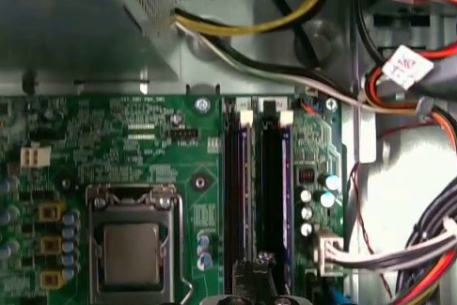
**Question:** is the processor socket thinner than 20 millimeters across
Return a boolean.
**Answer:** false

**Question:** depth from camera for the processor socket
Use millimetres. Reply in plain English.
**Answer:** Relative to the camera, the processor socket sits at a depth of 201 millimeters.

